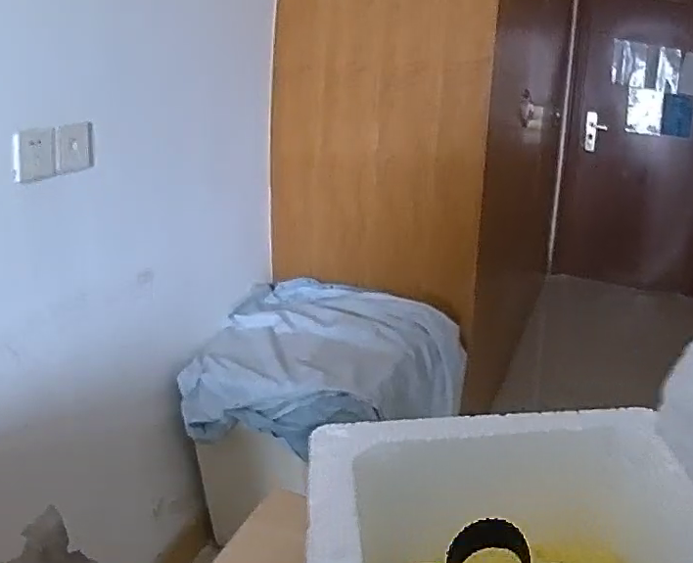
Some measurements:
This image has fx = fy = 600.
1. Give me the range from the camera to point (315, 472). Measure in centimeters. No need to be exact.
24 centimeters
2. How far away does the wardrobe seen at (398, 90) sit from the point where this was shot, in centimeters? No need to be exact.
147 centimeters
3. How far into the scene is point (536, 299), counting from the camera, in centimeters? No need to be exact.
330 centimeters
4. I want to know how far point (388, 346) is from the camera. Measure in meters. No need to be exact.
1.35 meters
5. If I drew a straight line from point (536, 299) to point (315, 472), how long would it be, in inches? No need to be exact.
128 inches
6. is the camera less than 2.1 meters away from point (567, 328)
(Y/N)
N
